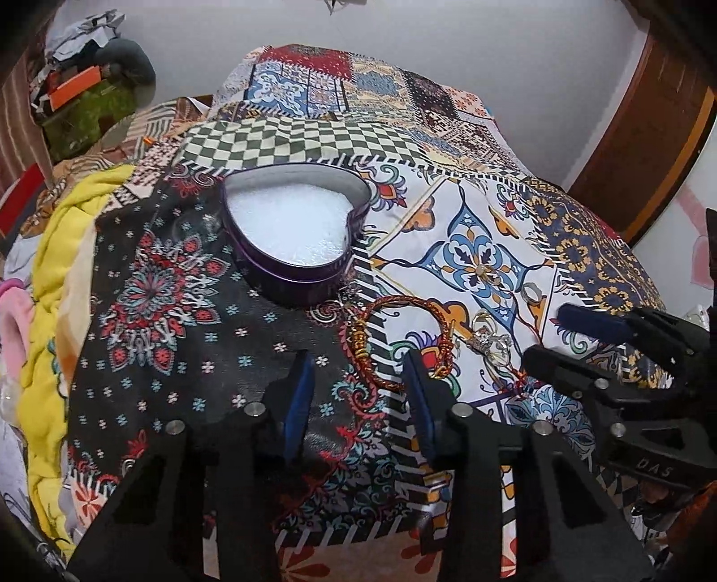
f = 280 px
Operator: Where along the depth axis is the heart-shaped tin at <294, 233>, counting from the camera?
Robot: Estimated at 15.4 cm.
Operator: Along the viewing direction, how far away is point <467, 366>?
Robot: That's 15.1 cm.
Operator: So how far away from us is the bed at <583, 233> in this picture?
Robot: It's roughly 22.6 cm from the lens.
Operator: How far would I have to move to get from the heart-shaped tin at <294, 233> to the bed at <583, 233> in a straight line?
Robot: Looks like 29.5 cm.
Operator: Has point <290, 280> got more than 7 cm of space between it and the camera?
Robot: yes
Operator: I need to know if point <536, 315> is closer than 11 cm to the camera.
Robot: no
